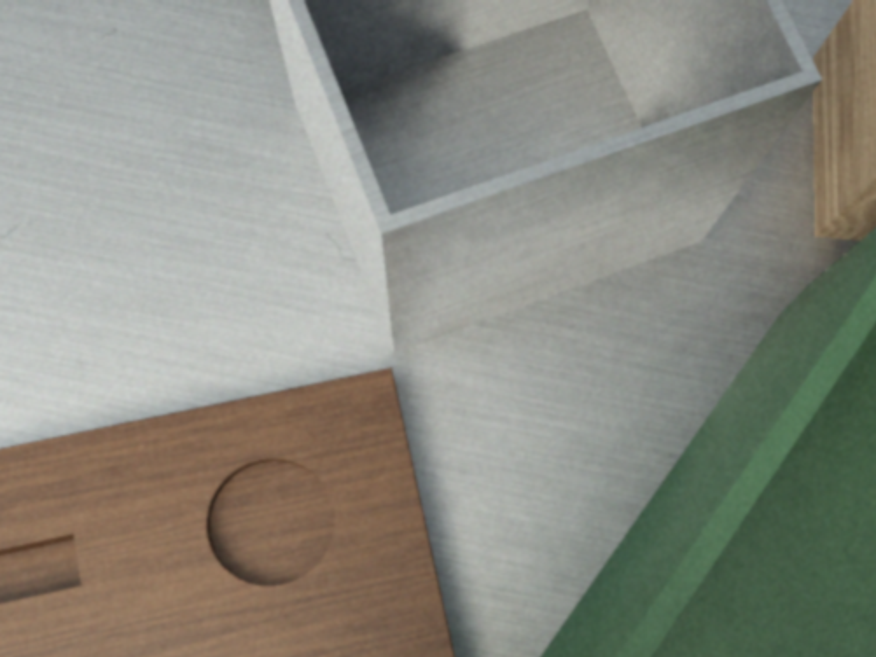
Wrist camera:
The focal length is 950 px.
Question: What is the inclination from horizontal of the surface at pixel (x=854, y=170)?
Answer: 90°

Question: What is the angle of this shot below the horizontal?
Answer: 73°

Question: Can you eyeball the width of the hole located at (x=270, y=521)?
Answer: 0.03 m

